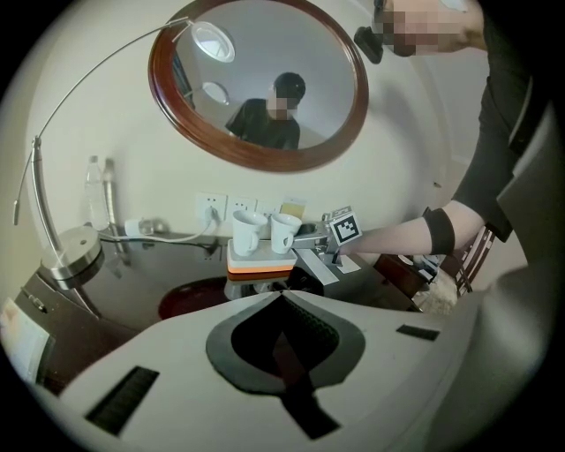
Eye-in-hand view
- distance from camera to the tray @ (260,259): 32.7cm
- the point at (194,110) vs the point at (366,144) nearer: The point at (194,110)
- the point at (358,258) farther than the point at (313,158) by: 12.6cm
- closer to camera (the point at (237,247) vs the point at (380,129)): The point at (237,247)
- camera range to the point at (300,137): 38.5cm
